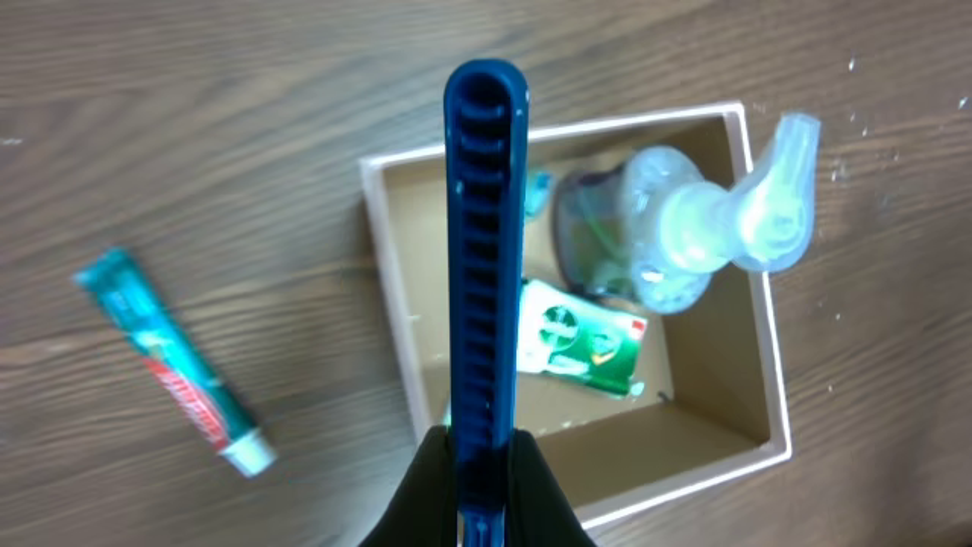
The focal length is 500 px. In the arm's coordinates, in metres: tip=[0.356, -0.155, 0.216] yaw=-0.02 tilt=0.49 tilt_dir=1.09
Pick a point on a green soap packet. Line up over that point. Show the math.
Green soap packet: at (582, 336)
Spot straight below the gripper: (483, 449)
Gap right in the image ≈ 0.107 m
Gap up in the image ≈ -0.009 m (as if seen from straight overhead; perspective puts the point's pixel above the landing spot)
Image right, in the arm's axes = (cos(yaw), sin(yaw)) = (cos(-0.02), sin(-0.02)) = (1.000, -0.020)
Image up, in the arm's axes = (-sin(yaw), cos(yaw)) = (0.020, 1.000)
Move = gap right * image right + gap up * image up = 0.107 * (1.000, -0.020) + (-0.009) * (0.020, 1.000) = (0.107, -0.011) m
New position = tip + move = (0.356, -0.155) + (0.107, -0.011) = (0.463, -0.166) m
Length of the move = sqrt(0.107^2 + (-0.011)^2) = 0.108 m
Lined up before moving (within 0.02 m)? 0.108 >= 0.02, so no
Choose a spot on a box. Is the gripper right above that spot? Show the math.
Box: at (643, 448)
Spot straight below the gripper: (483, 449)
Gap right in the image ≈ 0.141 m
Gap up in the image ≈ -0.076 m
Image right, in the arm's axes = (cos(yaw), sin(yaw)) = (cos(-0.02), sin(-0.02)) = (1.000, -0.020)
Image up, in the arm's axes = (-sin(yaw), cos(yaw)) = (0.020, 1.000)
Move = gap right * image right + gap up * image up = 0.141 * (1.000, -0.020) + (-0.076) * (0.020, 1.000) = (0.139, -0.079) m
New position = tip + move = (0.356, -0.155) + (0.139, -0.079) = (0.495, -0.234) m
Length of the move = sqrt(0.139^2 + (-0.079)^2) = 0.160 m
Lined up (within 0.02 m)? 0.160 >= 0.02, so no
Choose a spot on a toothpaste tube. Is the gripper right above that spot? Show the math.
Toothpaste tube: at (113, 280)
Spot straight below the gripper: (483, 449)
Gap right in the image ≈ -0.160 m
Gap up in the image ≈ 0.025 m
Image right, in the arm's axes = (cos(yaw), sin(yaw)) = (cos(-0.02), sin(-0.02)) = (1.000, -0.020)
Image up, in the arm's axes = (-sin(yaw), cos(yaw)) = (0.020, 1.000)
Move = gap right * image right + gap up * image up = -0.160 * (1.000, -0.020) + 0.025 * (0.020, 1.000) = (-0.160, 0.028) m
New position = tip + move = (0.356, -0.155) + (-0.160, 0.028) = (0.196, -0.127) m
Length of the move = sqrt((-0.160)^2 + 0.028^2) = 0.162 m
Lined up (within 0.02 m)? 0.162 >= 0.02, so no
